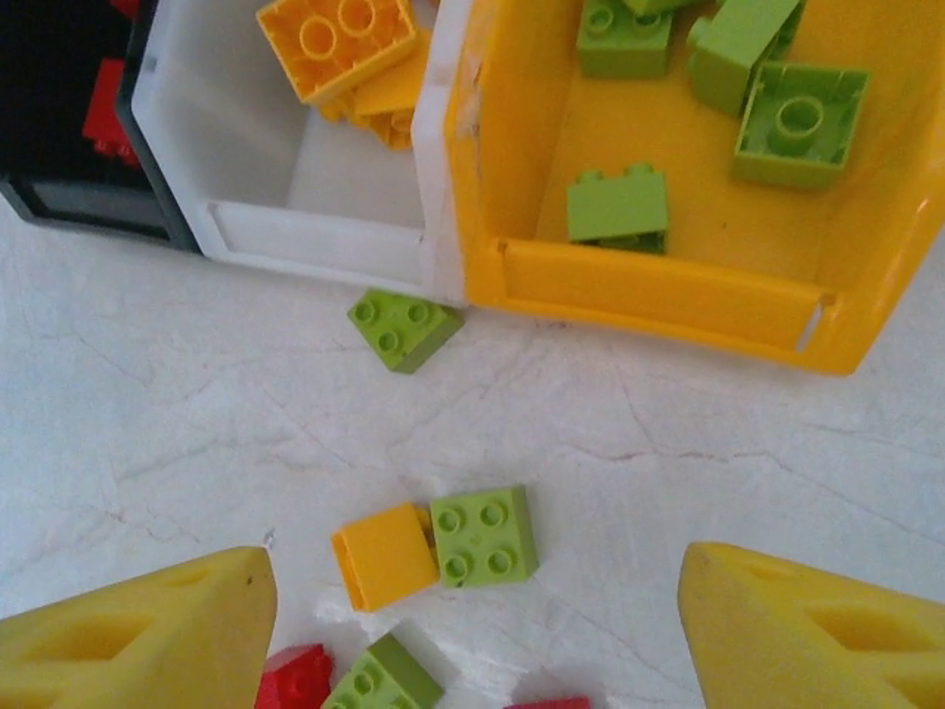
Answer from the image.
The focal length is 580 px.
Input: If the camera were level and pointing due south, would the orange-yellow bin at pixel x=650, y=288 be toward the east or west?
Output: west
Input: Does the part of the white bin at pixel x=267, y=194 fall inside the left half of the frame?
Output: yes
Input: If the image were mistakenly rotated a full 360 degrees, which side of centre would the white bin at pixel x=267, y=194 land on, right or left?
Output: left
